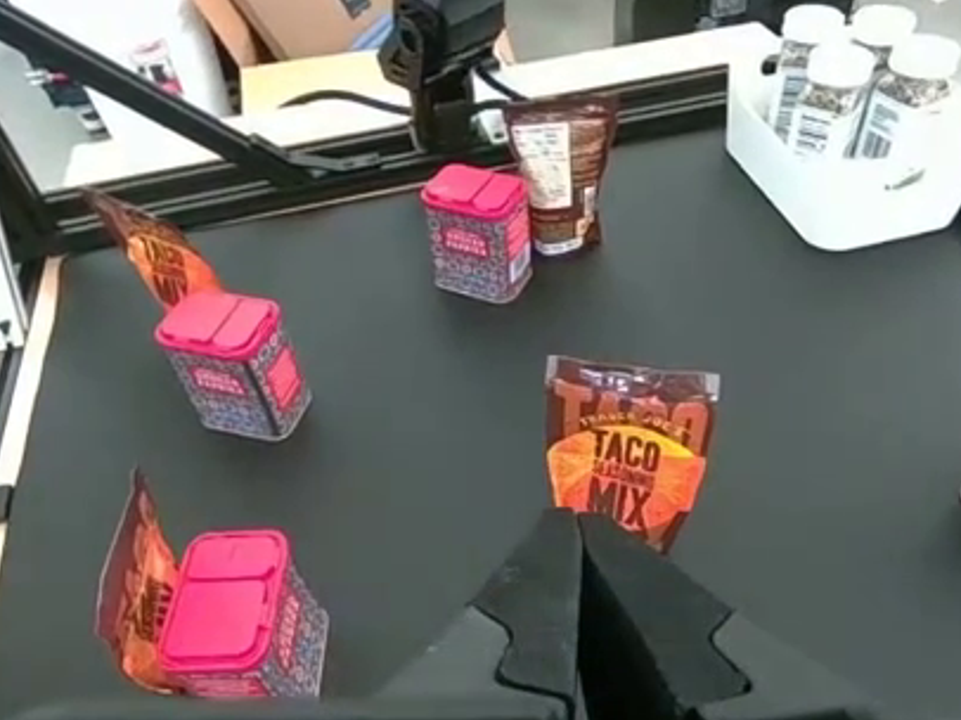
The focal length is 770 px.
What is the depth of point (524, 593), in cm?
7.6
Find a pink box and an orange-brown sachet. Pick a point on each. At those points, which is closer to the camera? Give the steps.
Pink box: pixel (469, 197), depth: about 51.7 cm
Orange-brown sachet: pixel (628, 413), depth: about 36.0 cm
Comparison: 36.0 < 51.7
Closer: orange-brown sachet
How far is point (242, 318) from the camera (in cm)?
44.7
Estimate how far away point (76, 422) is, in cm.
51.7
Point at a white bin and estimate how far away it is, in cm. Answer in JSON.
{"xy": [848, 202], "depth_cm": 54.6}
